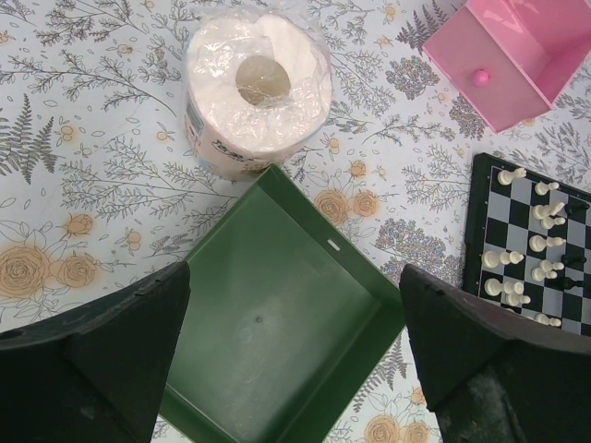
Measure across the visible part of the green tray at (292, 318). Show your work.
Physical size ≈ 18.6 cm
Opposite edges: (187, 261), (345, 407)
Apparent size = √((345 − 187)² + (407 − 261)²) = 215 px
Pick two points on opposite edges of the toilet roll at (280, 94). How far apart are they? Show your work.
Physical size ≈ 10.6 cm
Opposite edges: (186, 94), (331, 94)
Apparent size = 331 − 186 = 145 px
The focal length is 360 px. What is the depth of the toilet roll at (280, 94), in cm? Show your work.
Distance = focal length × physical size ÷ apparent size = 360 × 10.6 ÷ 145 = 26.3 cm
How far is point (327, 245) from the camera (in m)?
0.351
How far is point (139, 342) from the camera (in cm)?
10.3
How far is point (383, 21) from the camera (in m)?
0.429
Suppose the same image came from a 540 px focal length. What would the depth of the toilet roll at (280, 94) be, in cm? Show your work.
Distance = focal length × physical size ÷ apparent size = 540 × 10.6 ÷ 145 = 39.5 cm
